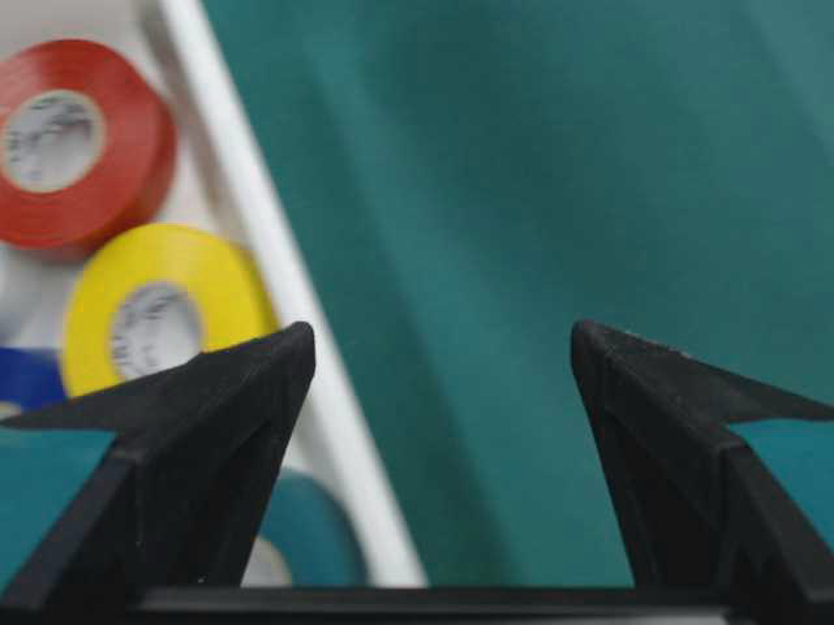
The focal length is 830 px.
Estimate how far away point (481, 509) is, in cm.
24.4
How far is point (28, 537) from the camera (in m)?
0.089
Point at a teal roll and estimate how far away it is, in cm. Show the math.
Position in the image: (306, 534)
Edge pixels: (281, 556), (343, 512)
Size in the image = sqrt((343 - 281)^2 + (556 - 512)^2) = 76 px
Actual size ≈ 2.2 cm
Depth = focal length * actual size / size in the image = 830 * 2.2 / 76 = 24.0 cm
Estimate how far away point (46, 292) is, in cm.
30.6
